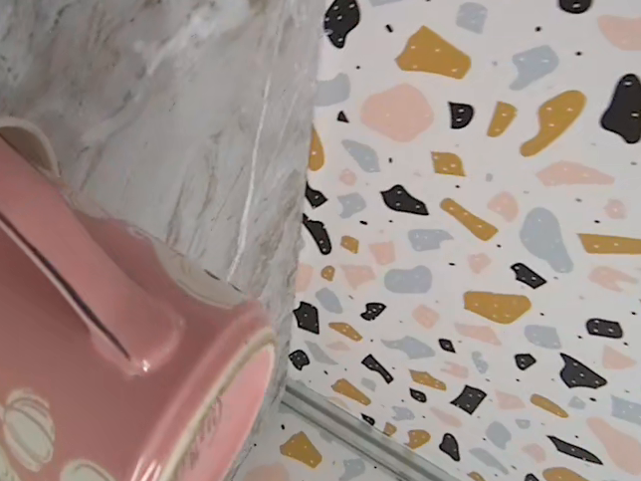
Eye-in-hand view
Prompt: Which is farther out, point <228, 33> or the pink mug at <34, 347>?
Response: point <228, 33>

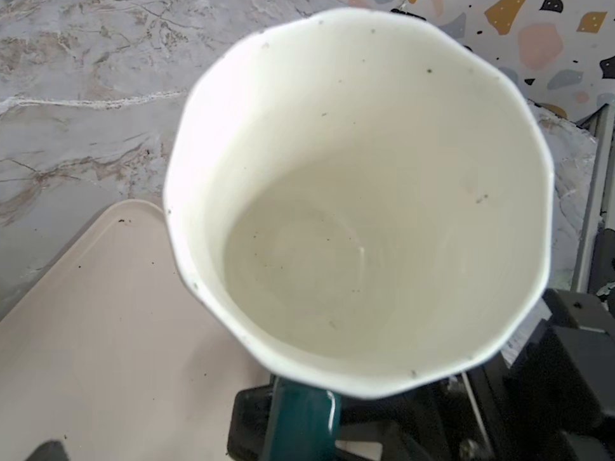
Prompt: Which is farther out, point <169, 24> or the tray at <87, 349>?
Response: point <169, 24>

